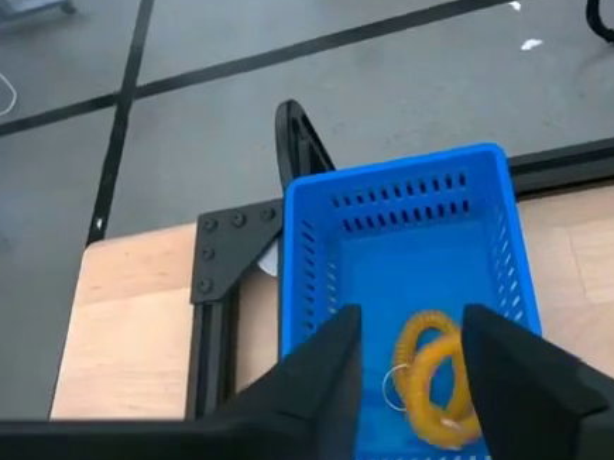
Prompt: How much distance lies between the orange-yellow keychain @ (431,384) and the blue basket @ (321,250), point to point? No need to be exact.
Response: Approx. 9 cm

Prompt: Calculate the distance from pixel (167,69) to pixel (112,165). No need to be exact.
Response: Approx. 43 cm

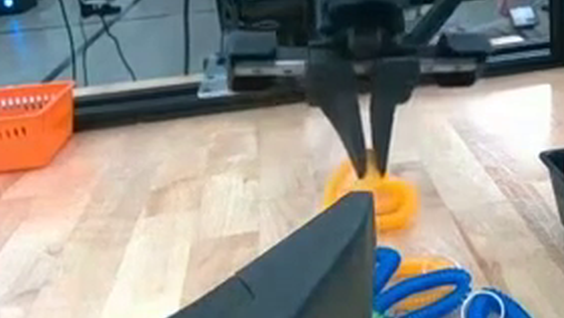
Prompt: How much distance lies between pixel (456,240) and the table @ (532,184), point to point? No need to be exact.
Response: Approx. 10 cm

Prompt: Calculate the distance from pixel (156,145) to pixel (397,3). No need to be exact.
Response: Approx. 36 cm

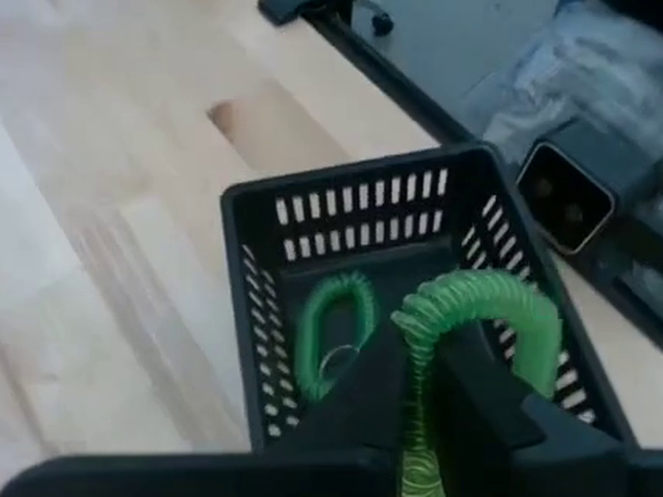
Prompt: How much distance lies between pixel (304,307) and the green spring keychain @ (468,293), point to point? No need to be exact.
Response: Approx. 12 cm

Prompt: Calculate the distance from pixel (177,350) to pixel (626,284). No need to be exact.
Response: Approx. 20 cm

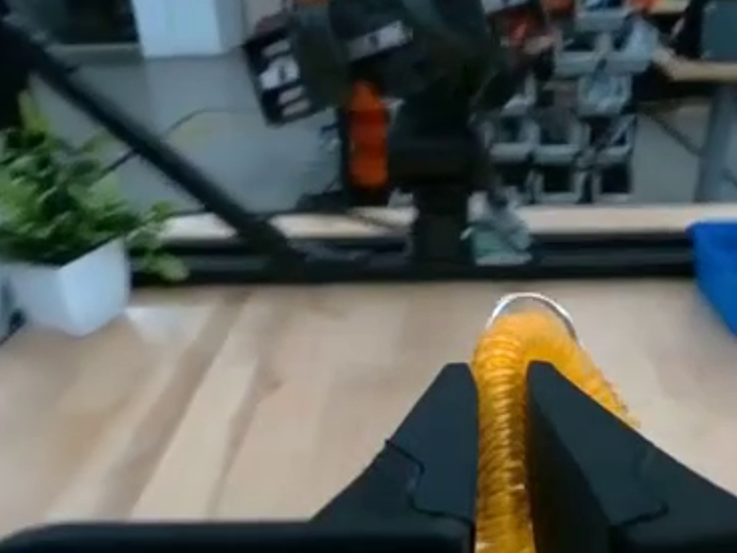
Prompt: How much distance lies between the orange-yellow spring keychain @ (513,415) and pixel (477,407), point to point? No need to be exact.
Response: Approx. 1 cm

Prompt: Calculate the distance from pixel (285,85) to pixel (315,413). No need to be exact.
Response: Approx. 21 cm

